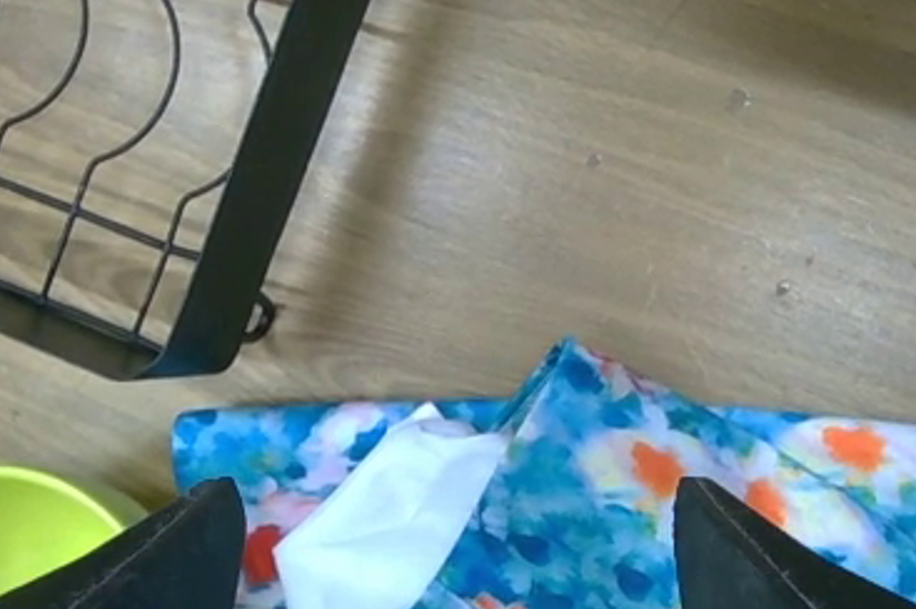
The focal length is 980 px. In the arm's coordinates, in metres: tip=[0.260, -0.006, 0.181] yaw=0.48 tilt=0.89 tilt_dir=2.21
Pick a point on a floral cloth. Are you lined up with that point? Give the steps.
Floral cloth: pixel (862, 542)
Going straight down, the gripper lands at: (563, 441)
Offset right in the image ≈ 0.084 m
Offset up in the image ≈ -0.031 m
Image right, in the arm's axes = (cos(yaw), sin(yaw)) = (cos(0.48), sin(0.48)) = (0.887, 0.462)
Image up, in the arm's axes = (-sin(yaw), cos(yaw)) = (-0.462, 0.887)
Move = offset right · image right + offset up · image up = 0.084 · (0.887, 0.462) + (-0.031) · (-0.462, 0.887) = (0.089, 0.011) m
Target = tip + move = (0.260, -0.006) + (0.089, 0.011) = (0.349, 0.005) m
Length of the move = √(0.089² + 0.011²) = 0.090 m
Lined up (within 0.02 m)? 0.090 ≥ 0.02, so no
